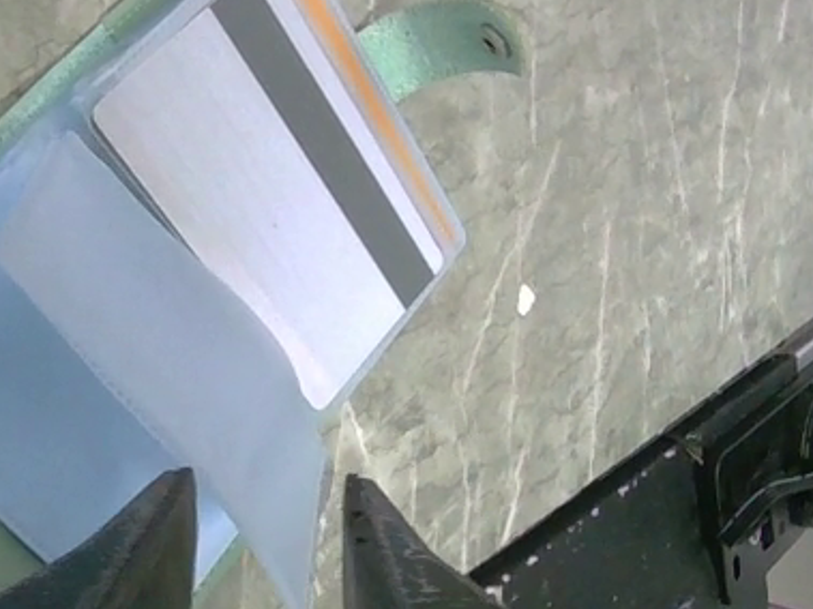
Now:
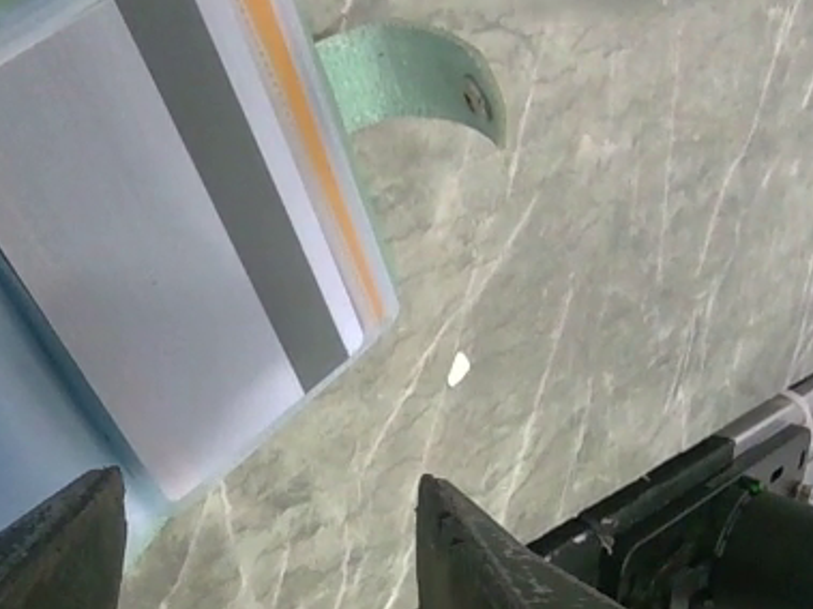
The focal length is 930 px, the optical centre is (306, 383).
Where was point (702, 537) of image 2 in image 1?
[785, 443]
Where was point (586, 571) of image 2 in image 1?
[680, 485]
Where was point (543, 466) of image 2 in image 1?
[620, 385]
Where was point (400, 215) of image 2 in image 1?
[448, 169]
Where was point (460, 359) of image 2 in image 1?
[524, 290]
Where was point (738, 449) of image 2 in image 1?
[801, 362]
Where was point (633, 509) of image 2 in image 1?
[713, 423]
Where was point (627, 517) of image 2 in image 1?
[709, 432]
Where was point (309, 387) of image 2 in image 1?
[406, 307]
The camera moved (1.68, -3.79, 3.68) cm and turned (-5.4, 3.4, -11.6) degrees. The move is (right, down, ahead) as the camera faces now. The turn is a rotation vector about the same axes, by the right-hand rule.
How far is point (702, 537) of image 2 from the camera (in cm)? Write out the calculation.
Match in image 1: (785, 443)
Lens distortion: small
Without the rotation = (785, 443) rotated by (5.4, -3.4, 11.6) degrees = (703, 442)
Disparity in y = 442 - 537 = -95 px
Pixels from centre = 442 - 383 = 59 px
Depth = (focal length * move down - pixels from centre * move ahead) / disparity = (930 * (-3.79) - 59 * 3.68) / (-95) = (-3524.7 - 217.12) / (-95) = -3741.82 / (-95) = 39.4 cm
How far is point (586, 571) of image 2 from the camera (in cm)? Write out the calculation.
Match in image 1: (680, 485)
Lens distortion: small
Without the rotation = (680, 485) rotated by (5.4, -3.4, 11.6) degrees = (596, 462)
Disparity in y = 462 - 571 = -109 px
Pixels from centre = 462 - 383 = 79 px
Depth = (focal length * move down - pixels from centre * move ahead) / disparity = (930 * (-3.79) - 79 * 3.68) / (-109) = (-3524.7 - 290.72) / (-109) = -3815.42 / (-109) = 35.0 cm
